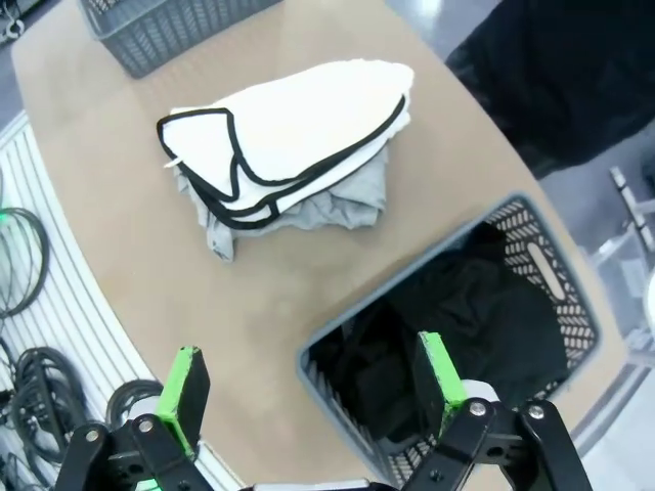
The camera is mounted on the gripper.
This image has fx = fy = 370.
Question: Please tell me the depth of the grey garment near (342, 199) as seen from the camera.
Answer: About 0.442 meters.

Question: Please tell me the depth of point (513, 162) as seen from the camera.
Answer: About 0.494 meters.

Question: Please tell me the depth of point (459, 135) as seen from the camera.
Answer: About 0.493 meters.

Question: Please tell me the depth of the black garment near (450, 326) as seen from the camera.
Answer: About 0.339 meters.

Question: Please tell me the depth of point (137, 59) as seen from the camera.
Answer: About 0.429 meters.

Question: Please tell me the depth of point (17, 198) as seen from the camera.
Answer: About 0.579 meters.

